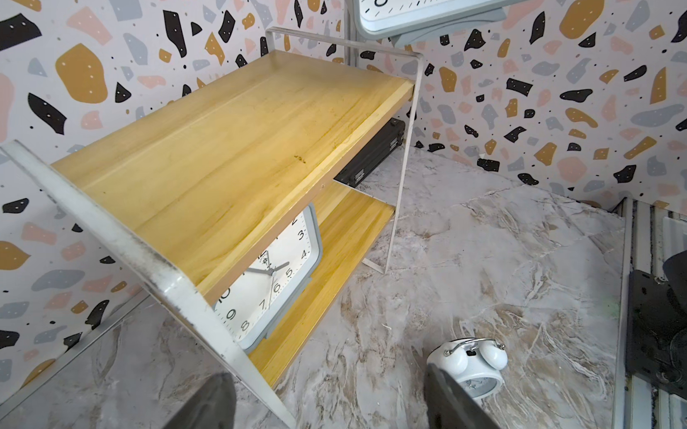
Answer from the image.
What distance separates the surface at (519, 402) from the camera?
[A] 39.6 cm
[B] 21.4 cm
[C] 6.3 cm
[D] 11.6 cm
A
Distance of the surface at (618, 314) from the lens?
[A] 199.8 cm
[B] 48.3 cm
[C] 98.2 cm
B
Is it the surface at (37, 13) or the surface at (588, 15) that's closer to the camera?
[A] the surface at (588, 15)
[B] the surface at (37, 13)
B
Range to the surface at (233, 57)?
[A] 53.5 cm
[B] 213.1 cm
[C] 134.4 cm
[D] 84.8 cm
A
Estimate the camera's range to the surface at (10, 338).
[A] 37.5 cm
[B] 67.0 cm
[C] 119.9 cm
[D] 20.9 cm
A
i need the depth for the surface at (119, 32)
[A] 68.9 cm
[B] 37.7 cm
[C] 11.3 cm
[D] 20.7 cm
B
